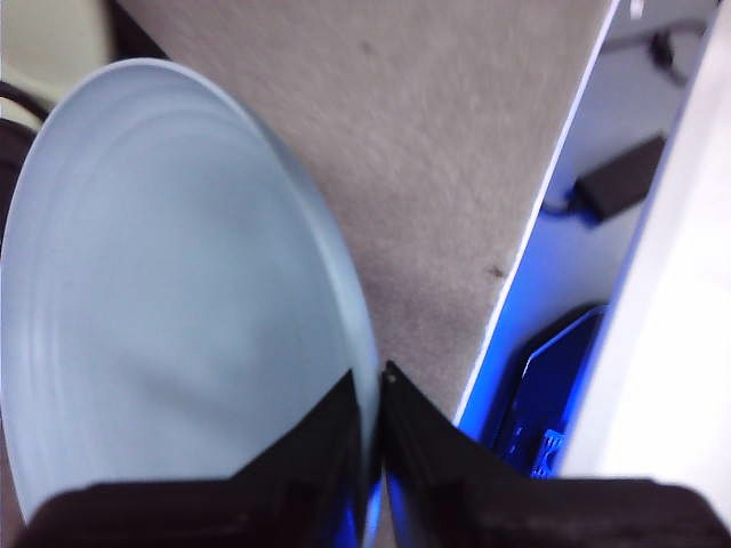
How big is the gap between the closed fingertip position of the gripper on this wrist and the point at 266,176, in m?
0.072

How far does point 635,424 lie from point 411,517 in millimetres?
194

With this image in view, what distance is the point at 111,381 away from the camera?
0.219 metres

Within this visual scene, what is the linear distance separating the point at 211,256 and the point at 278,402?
5.7 centimetres

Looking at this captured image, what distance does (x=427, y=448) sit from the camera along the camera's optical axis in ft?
0.287

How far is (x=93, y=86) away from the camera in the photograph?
0.181 m

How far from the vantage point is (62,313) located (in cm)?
22.5

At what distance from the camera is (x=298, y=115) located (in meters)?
0.325

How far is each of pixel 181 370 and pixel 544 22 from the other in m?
0.279

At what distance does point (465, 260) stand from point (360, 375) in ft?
0.586

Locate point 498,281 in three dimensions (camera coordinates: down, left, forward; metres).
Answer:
(0.004, -0.067, 0.277)

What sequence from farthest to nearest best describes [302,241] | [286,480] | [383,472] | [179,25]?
1. [179,25]
2. [302,241]
3. [383,472]
4. [286,480]

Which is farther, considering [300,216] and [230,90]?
[230,90]

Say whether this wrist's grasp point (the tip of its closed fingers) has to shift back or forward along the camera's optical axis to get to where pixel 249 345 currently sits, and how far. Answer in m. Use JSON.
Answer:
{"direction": "forward", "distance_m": 0.050}

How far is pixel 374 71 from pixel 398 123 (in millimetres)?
41

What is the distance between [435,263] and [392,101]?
0.106 m

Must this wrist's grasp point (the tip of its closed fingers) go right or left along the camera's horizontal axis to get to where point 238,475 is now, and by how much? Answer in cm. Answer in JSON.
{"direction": "left", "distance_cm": 2.1}

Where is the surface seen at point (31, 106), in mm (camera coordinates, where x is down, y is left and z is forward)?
(-94, 191, 289)

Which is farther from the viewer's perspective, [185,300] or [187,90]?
[185,300]

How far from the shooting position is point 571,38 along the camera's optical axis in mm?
305

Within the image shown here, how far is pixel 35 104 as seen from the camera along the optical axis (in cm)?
28.9

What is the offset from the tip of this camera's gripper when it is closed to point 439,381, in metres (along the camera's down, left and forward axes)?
(0.029, -0.034, 0.138)

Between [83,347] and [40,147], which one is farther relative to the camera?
[83,347]

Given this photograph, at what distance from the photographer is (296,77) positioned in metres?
0.334

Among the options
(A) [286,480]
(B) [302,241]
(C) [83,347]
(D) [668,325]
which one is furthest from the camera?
(D) [668,325]

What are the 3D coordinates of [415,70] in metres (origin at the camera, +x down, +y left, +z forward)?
(-0.125, -0.025, 0.318)

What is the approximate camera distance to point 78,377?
8.84 inches
